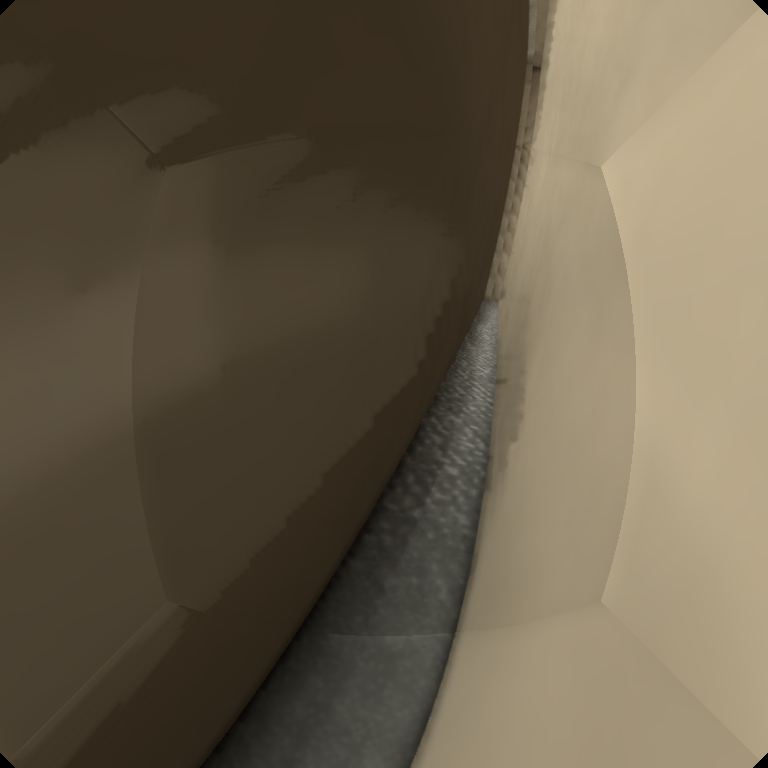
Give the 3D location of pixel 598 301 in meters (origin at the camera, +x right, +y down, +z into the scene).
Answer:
(0.186, -0.072, 0.230)

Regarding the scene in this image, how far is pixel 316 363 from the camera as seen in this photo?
163 mm

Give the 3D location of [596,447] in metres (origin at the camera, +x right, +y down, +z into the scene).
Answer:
(0.135, 0.040, 0.170)

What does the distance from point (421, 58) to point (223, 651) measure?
406mm

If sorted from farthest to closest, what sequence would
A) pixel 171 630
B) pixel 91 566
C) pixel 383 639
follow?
pixel 383 639
pixel 171 630
pixel 91 566

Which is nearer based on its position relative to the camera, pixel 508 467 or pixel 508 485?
pixel 508 485

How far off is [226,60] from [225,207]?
0.045 metres

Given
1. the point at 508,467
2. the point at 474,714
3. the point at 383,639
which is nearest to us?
the point at 474,714

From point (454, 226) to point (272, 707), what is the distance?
0.627 metres

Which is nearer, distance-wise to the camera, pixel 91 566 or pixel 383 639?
pixel 91 566

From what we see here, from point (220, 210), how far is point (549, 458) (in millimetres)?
294

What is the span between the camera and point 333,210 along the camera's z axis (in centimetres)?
12.8

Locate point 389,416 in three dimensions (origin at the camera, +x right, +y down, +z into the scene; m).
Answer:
(0.007, 0.038, 0.378)

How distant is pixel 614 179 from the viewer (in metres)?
0.205

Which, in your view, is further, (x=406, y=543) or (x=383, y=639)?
(x=406, y=543)

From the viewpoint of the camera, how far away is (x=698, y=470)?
72 mm

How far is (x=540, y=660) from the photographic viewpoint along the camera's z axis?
11.3 centimetres

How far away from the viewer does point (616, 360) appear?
17.3 cm

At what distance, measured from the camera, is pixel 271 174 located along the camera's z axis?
0.279 feet

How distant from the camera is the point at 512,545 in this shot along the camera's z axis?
0.867ft

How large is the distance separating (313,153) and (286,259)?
0.044 metres

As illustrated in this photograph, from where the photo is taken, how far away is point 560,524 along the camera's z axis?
0.181 m

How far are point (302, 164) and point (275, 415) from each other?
10.6 cm
